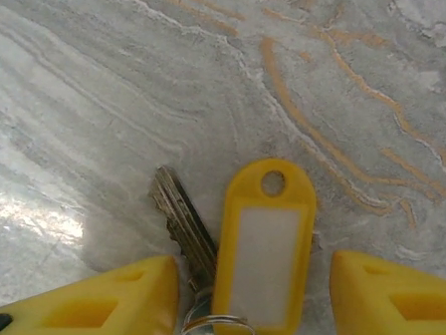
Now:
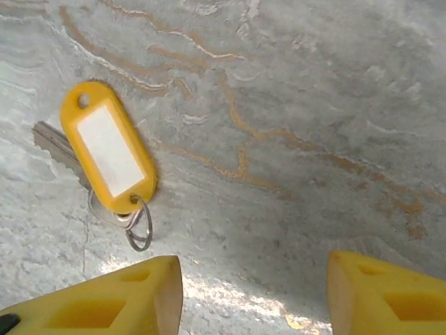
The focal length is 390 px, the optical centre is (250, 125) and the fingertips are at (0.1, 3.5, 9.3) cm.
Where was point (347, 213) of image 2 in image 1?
out of view
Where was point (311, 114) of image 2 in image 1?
out of view
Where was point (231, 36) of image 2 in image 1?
out of view
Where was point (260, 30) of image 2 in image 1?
out of view
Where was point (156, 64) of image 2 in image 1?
[385, 173]
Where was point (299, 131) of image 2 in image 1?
out of view
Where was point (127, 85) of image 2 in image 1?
[337, 188]
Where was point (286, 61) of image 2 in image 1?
out of view
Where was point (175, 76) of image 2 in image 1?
[404, 196]
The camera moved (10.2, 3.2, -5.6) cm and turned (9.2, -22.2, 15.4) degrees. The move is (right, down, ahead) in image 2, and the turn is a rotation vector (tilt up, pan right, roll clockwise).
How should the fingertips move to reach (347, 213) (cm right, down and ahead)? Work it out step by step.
In image 1: out of view, so can't triangulate
Estimated depth ≈ 11.4 cm
Right of the camera = (x − centre x) × depth / focal length = (347 − 250) × 11.4 / 390 = 2.8 cm
Down from the camera = (y − centre y) × depth / focal length = (213 − 125) × 11.4 / 390 = 2.6 cm
Offset = (right, down, depth) − fingertips = (2.8, 2.6, 11.4) − (0.1, 3.5, 9.3) = (2.7, -0.9, 2.1) cm
Between the fingers? no
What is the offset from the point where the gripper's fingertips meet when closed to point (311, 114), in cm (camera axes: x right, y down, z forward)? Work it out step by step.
In image 1: out of view, so can't triangulate
Estimated depth ≈ 11.7 cm
Right of the camera = (x − centre x) × depth / focal length = (311 − 250) × 11.7 / 390 = 1.8 cm
Down from the camera = (y − centre y) × depth / focal length = (114 − 125) × 11.7 / 390 = -0.3 cm
Offset = (right, down, depth) − fingertips = (1.8, -0.3, 11.7) − (0.1, 3.5, 9.3) = (1.7, -3.8, 2.4) cm
Between the fingers? no
